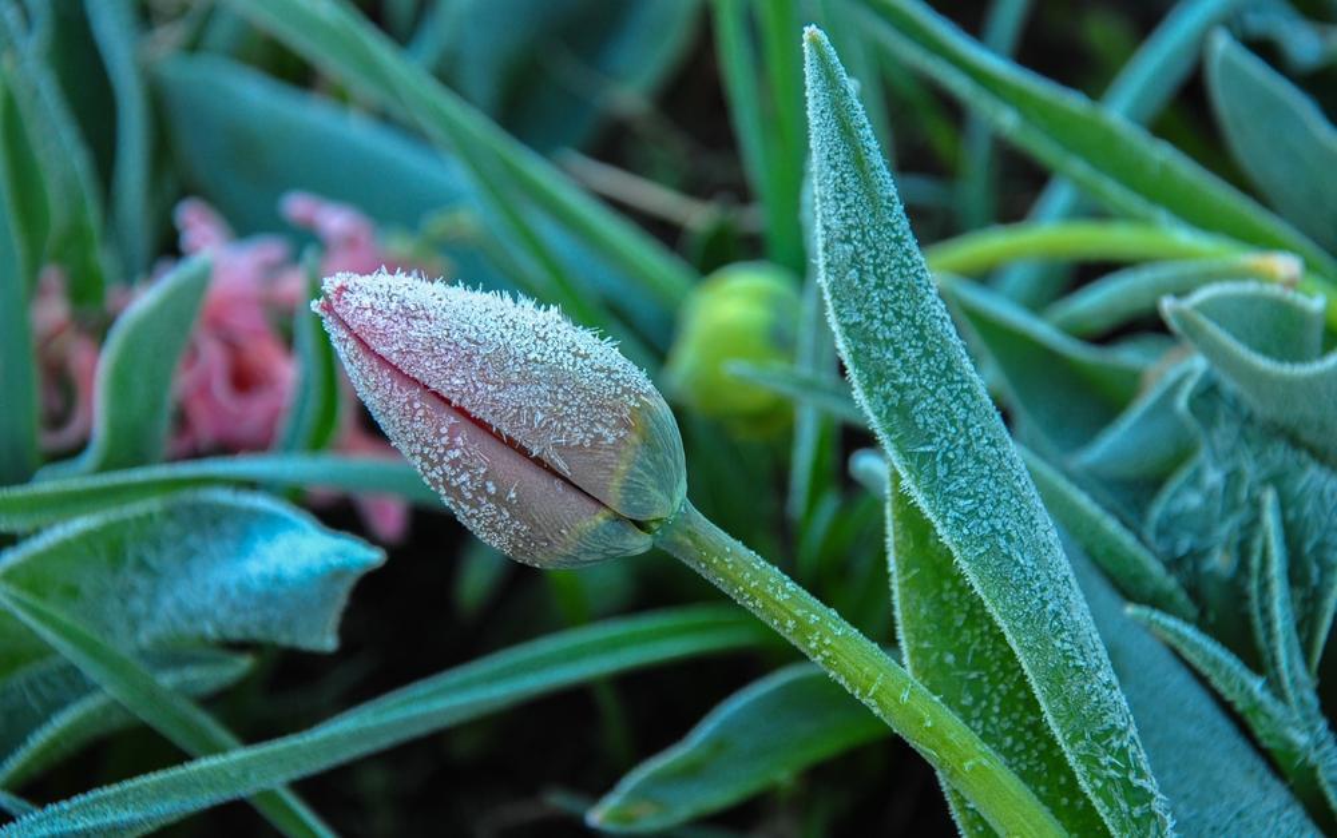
Measure how far the tulip leaf near (141, 374) and the teal green leaf near (1157, 285) are from each other. In m, please. Return JSON. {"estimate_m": 0.203}
Guess how far point (947, 596) is from the lens. In m, please. Return JSON. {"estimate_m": 0.342}
Under 0.2 m from the camera, the teal green leaf near (1157, 285)? Return JSON. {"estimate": false}
Let me check the distance from the blurred pink flower near (226, 345) to point (693, 675). In m, please. Return JSON. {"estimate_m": 0.131}
Could you estimate how far the tulip leaf near (141, 374) is from the camera? In m, please. Return JSON. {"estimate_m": 0.437}
Depth estimate for the blurred pink flower near (226, 345), please. In m, please. Return JSON. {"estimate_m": 0.491}
How far is point (947, 596) located from point (532, 191)? In m, please. Return JSON. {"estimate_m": 0.191}
What distance is point (1276, 114) from the camera at? In m, please. Return JSON. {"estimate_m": 0.460}
